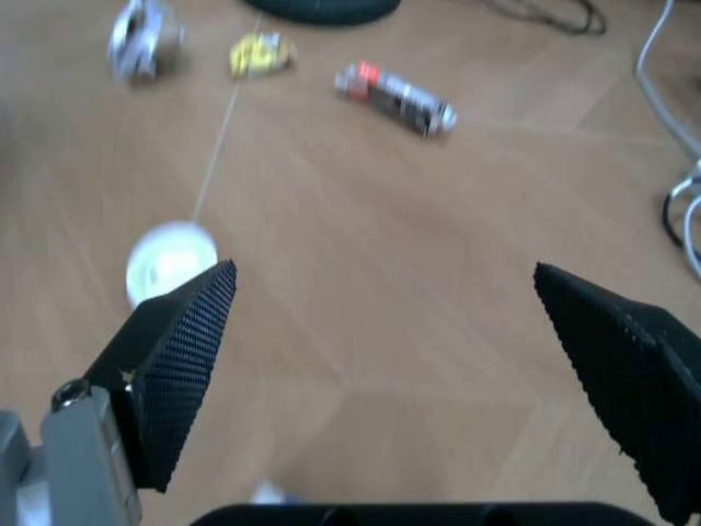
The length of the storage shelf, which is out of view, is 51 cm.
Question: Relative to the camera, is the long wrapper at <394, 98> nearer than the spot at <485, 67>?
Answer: yes

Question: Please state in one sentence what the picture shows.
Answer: The picture shows an open gripper with two dark, textured fingers above a light brown, wooden-looking surface on which several small items are scattered.

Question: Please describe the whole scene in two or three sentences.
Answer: An open gripper with dark fingers is positioned over a light brown, wooden-looking surface. Beyond it lie a white round object, a crumpled yellow item, a shiny silver item, and an elongated item with red, black and silver colouring. Cables are visible toward the right, and part of a dark rounded object appears at the top edge.

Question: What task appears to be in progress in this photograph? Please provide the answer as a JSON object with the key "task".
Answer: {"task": "using a gripper to pick up small items scattered on a wooden-looking surface"}

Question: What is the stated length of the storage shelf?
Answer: The stated length of the storage shelf is 51 cm.

